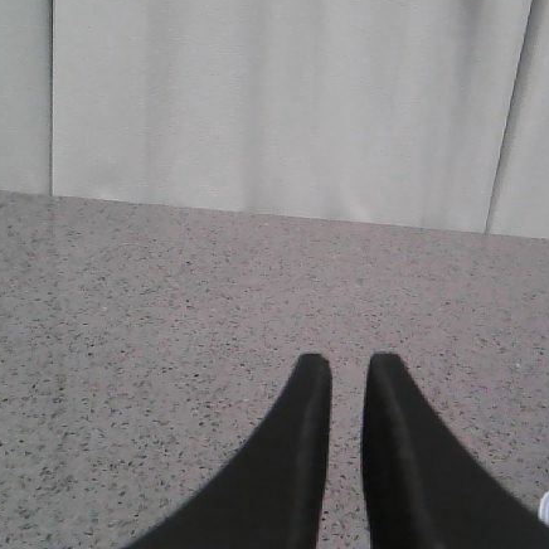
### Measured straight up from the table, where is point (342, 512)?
0.0 cm.

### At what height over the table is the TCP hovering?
17.0 cm.

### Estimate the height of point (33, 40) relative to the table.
14.2 cm.

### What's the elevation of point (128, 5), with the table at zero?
18.3 cm.

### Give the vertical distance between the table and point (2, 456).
0.0 cm.

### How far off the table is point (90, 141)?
5.7 cm.

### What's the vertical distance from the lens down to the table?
24.4 cm.

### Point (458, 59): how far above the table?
17.4 cm.

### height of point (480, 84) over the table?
15.4 cm.

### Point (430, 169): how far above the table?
6.0 cm.

